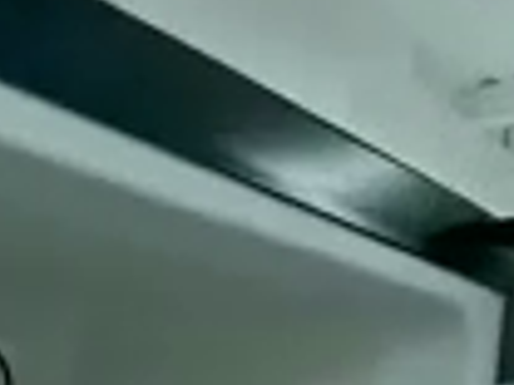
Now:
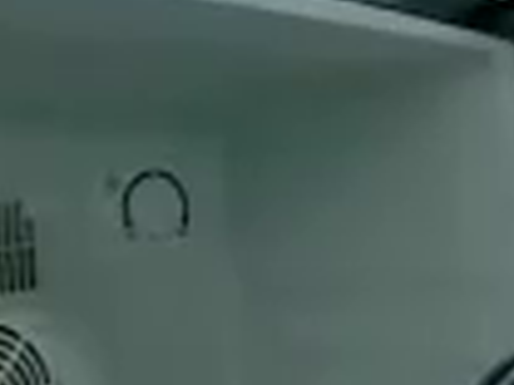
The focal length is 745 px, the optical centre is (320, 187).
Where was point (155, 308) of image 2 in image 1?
out of view
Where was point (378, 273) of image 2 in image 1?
out of view
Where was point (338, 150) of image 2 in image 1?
out of view
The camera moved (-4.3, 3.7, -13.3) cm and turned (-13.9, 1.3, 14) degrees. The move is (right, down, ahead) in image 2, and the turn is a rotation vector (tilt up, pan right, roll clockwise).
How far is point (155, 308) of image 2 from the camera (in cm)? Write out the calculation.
In image 1: out of view, so can't triangulate
Depth by eye ≈ 43.0 cm
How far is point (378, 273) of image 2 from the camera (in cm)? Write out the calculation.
In image 1: out of view, so can't triangulate
Depth by eye ≈ 38.9 cm
